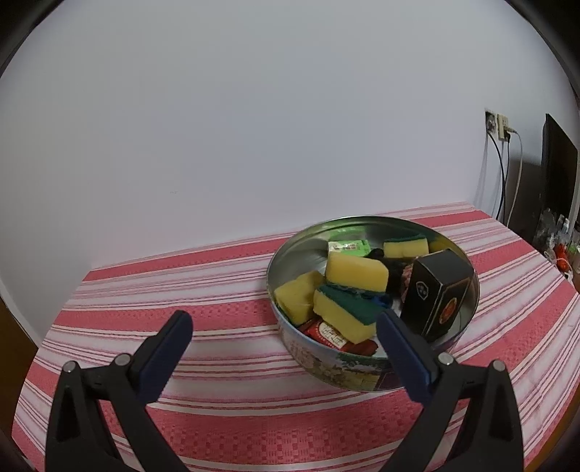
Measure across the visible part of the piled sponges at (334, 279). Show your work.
Physical size ≈ 7.6 cm
Endpoints: (322, 319), (343, 253)
Apparent size = √((343 - 322)² + (319 - 253)²) = 69 px
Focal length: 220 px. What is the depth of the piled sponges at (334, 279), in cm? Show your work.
Distance = focal length · physical size / apparent size = 220 · 7.6 / 69 = 24.2 cm
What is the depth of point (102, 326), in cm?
27.6
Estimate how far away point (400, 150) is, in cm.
43.2
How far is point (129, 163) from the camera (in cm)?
36.6
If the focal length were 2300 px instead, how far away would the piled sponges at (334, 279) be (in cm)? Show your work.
Distance = focal length · physical size / apparent size = 2300 · 7.6 / 69 = 253.3 cm
